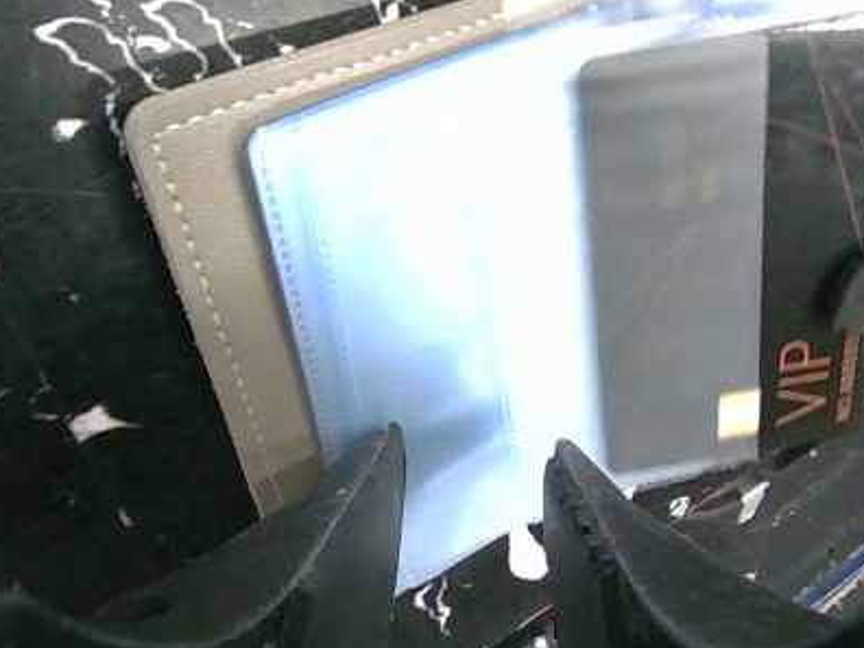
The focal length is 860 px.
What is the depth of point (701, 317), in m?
0.156
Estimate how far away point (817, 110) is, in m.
0.136
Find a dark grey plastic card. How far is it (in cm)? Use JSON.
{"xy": [670, 114], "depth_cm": 13.5}
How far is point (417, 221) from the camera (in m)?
0.134
